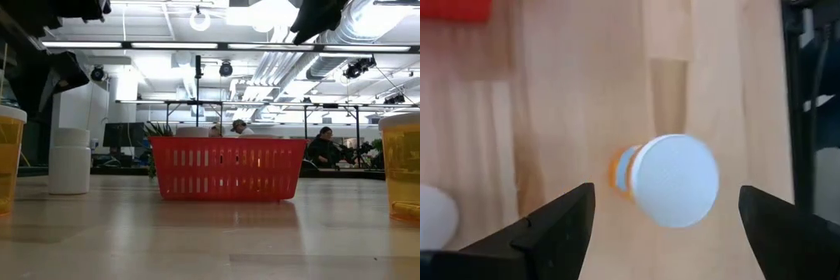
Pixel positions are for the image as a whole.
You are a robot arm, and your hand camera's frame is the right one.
Which direction and how far sideways to align the fingertips with the white cap at (x=674, y=179), in metres? 0.003 right
Along the approach axis only, how far from the fingertips to the white cap at (x=674, y=179), in metres? Number only. 0.023
